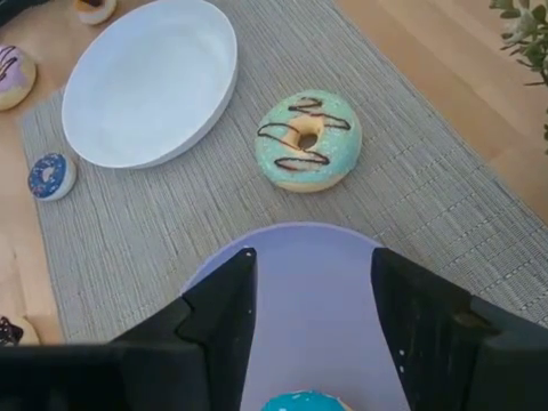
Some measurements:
What's the range from the camera to the lilac plate located at <312, 268>? The depth is 26.9 cm.
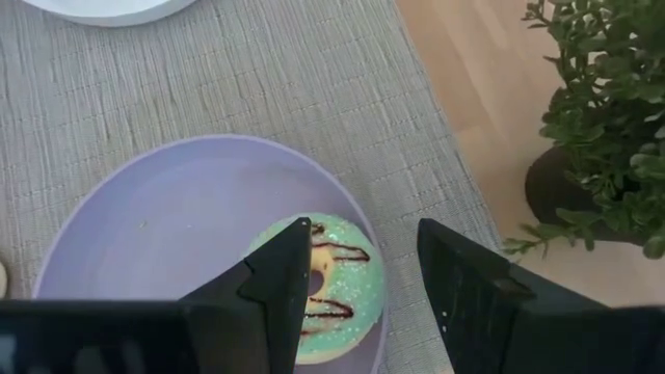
What's the range from the camera to the green-white donut located at <336, 285>? The depth is 17.4 cm.
